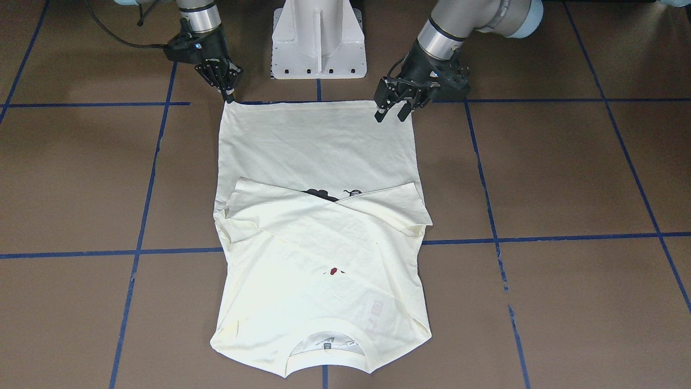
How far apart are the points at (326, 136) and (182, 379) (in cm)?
61.4
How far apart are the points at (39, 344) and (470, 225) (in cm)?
92.9
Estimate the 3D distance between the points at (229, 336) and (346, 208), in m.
0.36
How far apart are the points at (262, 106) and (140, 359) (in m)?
0.64
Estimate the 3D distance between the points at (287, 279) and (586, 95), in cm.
96.5
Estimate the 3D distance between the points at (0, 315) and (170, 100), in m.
0.59
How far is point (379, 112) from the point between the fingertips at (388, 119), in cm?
4.9
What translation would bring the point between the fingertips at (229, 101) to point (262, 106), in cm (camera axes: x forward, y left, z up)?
4.9, -7.0, 0.1
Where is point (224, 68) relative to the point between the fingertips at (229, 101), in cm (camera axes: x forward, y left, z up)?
-8.4, -1.4, 5.5
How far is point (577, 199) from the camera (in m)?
0.92
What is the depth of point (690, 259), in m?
0.86
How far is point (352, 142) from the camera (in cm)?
95.0
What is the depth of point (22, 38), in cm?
103.9
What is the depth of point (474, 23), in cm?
61.1
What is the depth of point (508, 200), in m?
0.90
